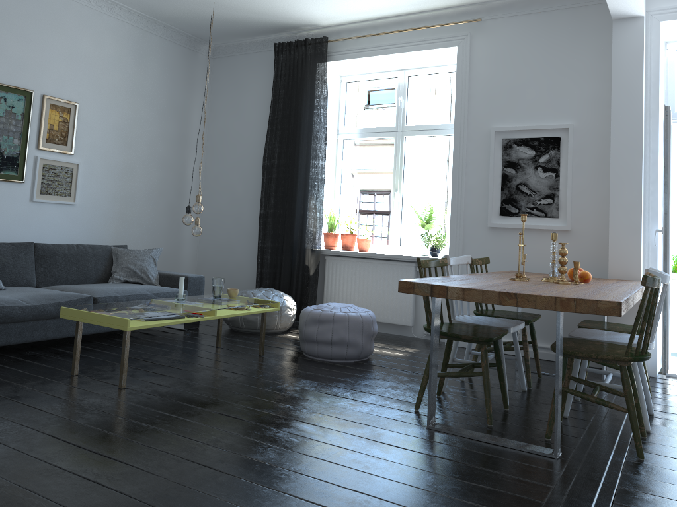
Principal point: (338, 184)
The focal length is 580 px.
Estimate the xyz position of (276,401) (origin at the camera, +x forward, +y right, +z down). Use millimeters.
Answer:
(3192, -343, 1191)

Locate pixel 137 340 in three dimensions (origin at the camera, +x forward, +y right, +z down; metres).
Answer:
(4.61, -1.59, 1.24)

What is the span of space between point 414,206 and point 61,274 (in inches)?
133

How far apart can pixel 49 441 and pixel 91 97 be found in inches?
155

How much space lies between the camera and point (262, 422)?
9.20 ft

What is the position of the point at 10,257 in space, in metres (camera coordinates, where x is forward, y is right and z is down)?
(4.58, -2.58, 0.58)

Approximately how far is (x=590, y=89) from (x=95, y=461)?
441 cm

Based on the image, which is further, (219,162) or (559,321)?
(219,162)

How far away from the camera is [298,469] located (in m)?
2.29

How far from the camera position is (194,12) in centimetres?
594

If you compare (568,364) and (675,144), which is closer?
(568,364)

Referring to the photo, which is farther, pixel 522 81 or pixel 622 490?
pixel 522 81

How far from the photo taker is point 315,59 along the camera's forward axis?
242 inches

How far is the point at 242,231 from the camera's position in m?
6.58

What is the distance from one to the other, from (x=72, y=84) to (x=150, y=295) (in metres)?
2.20

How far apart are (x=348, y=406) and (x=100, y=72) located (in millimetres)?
4211

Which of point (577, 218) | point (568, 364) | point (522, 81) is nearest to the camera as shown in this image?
point (568, 364)

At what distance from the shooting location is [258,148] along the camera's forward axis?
6593 mm

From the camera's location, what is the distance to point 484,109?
5289 mm

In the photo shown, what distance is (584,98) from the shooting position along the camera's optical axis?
16.0 ft

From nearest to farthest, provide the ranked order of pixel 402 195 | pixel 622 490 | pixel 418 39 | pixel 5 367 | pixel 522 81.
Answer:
pixel 622 490
pixel 5 367
pixel 522 81
pixel 418 39
pixel 402 195

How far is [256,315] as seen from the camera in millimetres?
5178

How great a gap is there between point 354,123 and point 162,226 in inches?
95.3
